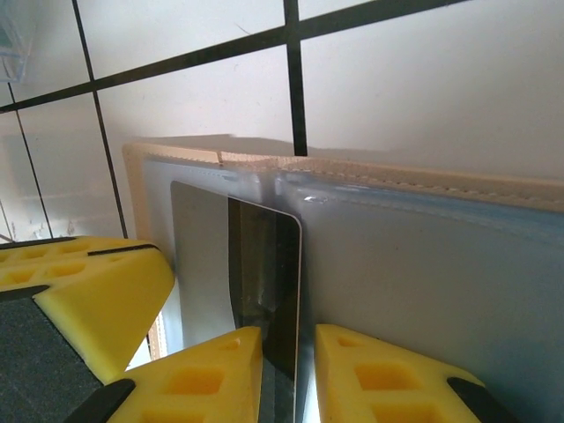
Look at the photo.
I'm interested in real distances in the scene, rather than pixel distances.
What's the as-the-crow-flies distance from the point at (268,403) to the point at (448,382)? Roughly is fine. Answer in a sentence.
The Euclidean distance from the point at (268,403) to the point at (448,382) measures 63 mm.
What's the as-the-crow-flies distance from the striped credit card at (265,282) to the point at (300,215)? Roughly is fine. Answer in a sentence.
The Euclidean distance from the striped credit card at (265,282) to the point at (300,215) measures 24 mm.
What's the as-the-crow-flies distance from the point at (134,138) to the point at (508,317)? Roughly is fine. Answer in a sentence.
The Euclidean distance from the point at (134,138) to the point at (508,317) measures 126 mm.
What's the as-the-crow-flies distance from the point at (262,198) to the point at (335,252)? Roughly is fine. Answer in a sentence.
The Euclidean distance from the point at (262,198) to the point at (335,252) measures 24 mm.
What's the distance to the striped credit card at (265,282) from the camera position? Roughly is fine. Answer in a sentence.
Relative to the camera, the striped credit card at (265,282) sits at a depth of 97 mm.
